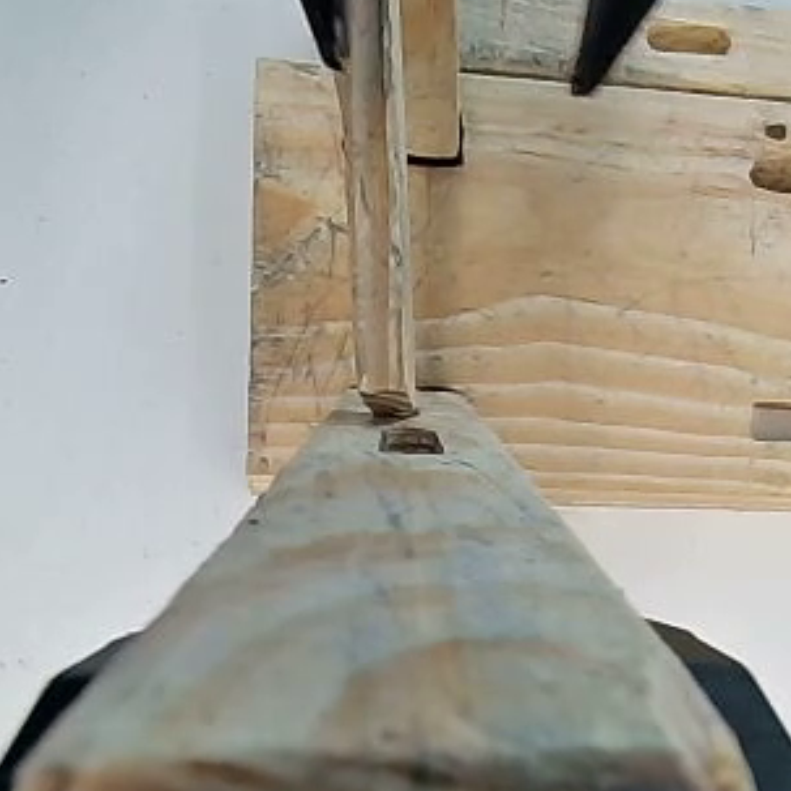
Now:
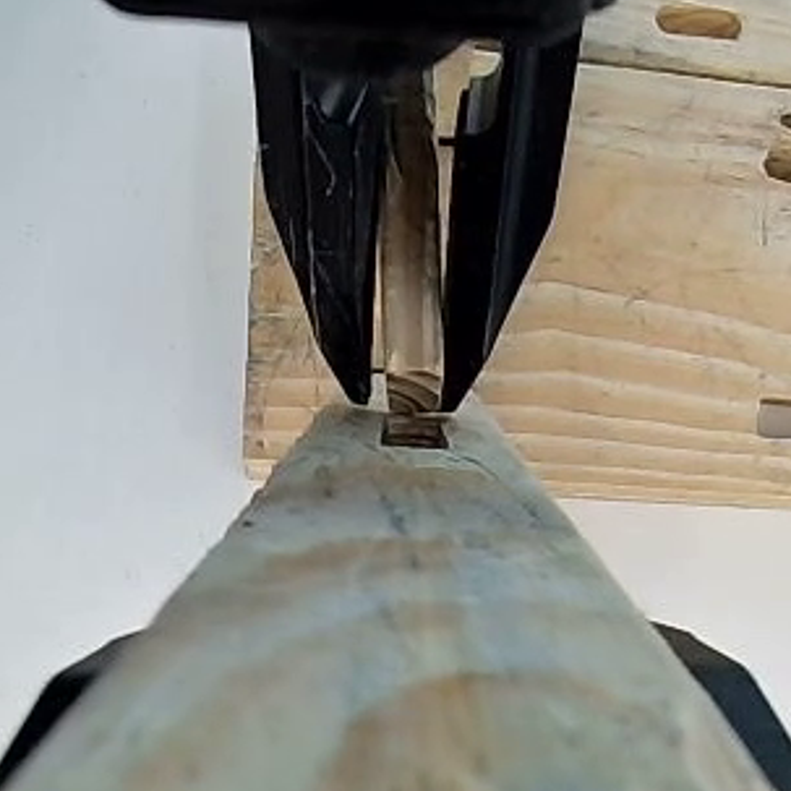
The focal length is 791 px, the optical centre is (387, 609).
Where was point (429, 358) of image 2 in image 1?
moved
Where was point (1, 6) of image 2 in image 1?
[5, 13]
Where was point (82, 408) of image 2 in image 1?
[98, 394]
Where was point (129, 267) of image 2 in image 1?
[138, 256]
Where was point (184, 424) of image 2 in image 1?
[197, 404]
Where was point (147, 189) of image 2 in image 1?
[152, 180]
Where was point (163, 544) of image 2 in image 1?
[181, 522]
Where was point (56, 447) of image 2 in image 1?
[74, 433]
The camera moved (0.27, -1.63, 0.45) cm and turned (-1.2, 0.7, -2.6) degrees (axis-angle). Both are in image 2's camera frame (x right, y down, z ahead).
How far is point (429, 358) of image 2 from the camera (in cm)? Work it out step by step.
Match in image 1: it moved, so can't triangulate
Depth by eye: about 13.8 cm
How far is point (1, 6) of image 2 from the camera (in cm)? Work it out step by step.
Match in image 1: (5, 13)
Lens distortion: small
Corrected for the turn = (5, 13) rotated by (1.2, -0.7, 2.6) degrees = (15, -34)
Shift in y = -34 - 6 = -40 px
Pixels from centre = -34 - 609 = -643 px
Depth = (focal length * move down - pixels from centre * move ahead) / shift = (791 * (-1.63) - (-643) * 0.45) / (-40) = (-1289.33 - (-289.35)) / (-40) = -999.98 / (-40) = 25.0 cm
